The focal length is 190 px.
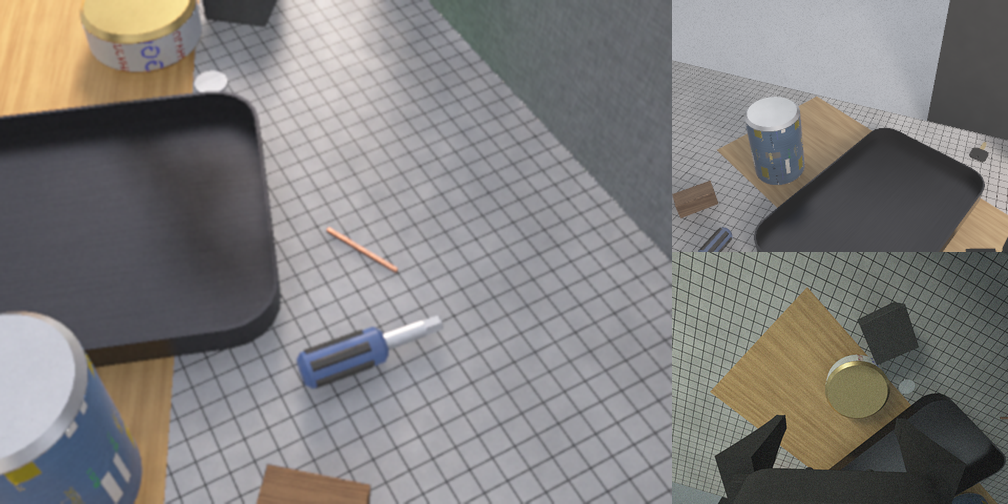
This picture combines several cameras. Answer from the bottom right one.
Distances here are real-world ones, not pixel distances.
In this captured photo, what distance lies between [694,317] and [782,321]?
0.374ft

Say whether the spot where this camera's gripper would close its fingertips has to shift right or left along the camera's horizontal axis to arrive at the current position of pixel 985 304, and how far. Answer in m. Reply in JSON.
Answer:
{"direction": "right", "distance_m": 0.177}

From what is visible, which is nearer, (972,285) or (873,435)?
(972,285)

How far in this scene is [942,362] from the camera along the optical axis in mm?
264

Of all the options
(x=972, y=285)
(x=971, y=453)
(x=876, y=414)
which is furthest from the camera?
(x=971, y=453)

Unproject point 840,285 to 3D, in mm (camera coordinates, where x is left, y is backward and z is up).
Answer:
(0, -227, 111)

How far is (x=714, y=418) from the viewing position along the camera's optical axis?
311 millimetres

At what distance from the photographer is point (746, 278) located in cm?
22.7

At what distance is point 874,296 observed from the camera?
0.23 m

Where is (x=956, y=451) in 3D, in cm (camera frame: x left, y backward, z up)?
(-19.8, -32.3, -12.5)

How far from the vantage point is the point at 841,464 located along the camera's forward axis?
12.96 inches

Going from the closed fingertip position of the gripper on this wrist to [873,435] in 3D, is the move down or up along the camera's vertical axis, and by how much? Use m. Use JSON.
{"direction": "down", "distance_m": 0.053}

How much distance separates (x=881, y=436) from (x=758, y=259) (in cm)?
28.7

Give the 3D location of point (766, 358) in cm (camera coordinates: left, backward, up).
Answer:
(10.2, -26.6, 2.8)

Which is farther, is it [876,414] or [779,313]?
[876,414]

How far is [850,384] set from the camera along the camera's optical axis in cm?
24.1

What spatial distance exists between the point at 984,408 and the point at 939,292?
0.19m

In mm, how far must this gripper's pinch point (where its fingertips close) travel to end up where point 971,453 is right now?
279

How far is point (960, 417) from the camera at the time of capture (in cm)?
29.5

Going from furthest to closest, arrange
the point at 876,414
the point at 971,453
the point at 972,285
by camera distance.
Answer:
the point at 971,453
the point at 876,414
the point at 972,285

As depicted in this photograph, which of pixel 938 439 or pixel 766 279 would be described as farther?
pixel 938 439

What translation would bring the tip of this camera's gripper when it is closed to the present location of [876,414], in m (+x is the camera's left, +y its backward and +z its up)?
(-0.057, -0.122, -0.016)

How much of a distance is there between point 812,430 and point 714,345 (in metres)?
0.19

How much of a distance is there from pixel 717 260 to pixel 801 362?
0.500ft

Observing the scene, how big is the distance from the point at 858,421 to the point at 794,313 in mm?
187

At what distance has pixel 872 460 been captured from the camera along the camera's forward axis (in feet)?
1.10

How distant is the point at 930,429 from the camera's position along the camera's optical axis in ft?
1.00
